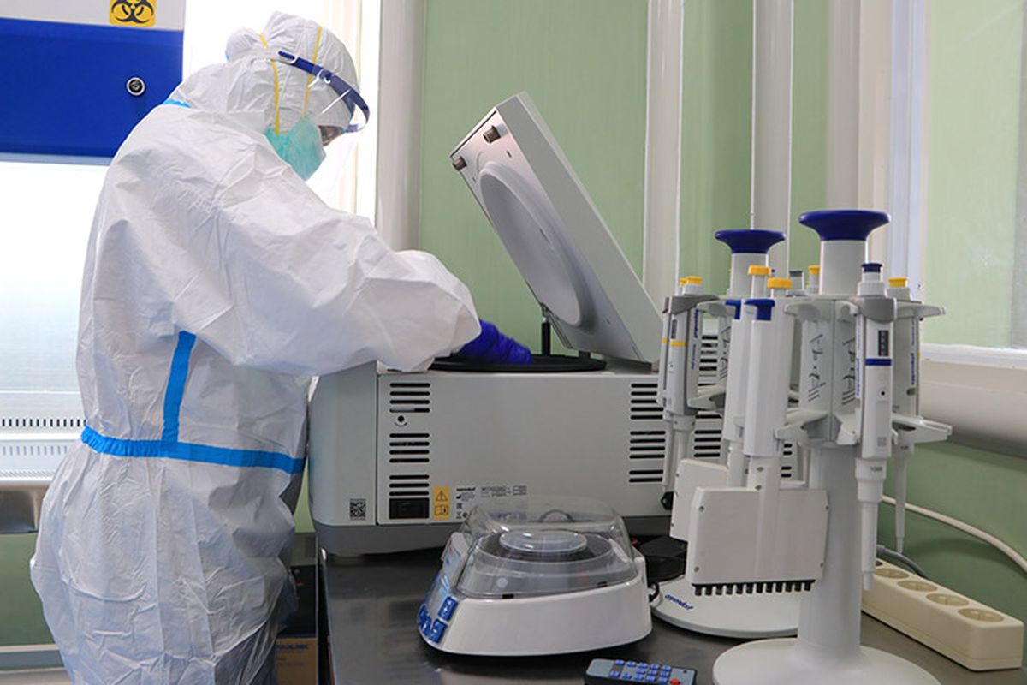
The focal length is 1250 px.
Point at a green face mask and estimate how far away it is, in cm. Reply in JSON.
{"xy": [299, 145], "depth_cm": 200.2}
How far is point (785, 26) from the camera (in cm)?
224.2
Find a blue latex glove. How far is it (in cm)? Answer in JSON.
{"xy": [495, 347], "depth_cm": 185.6}
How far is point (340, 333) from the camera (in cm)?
164.3
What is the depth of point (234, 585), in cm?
175.4
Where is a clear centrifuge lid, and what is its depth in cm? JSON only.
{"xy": [543, 547], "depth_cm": 145.9}
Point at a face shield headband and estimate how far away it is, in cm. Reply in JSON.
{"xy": [335, 86], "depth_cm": 196.0}
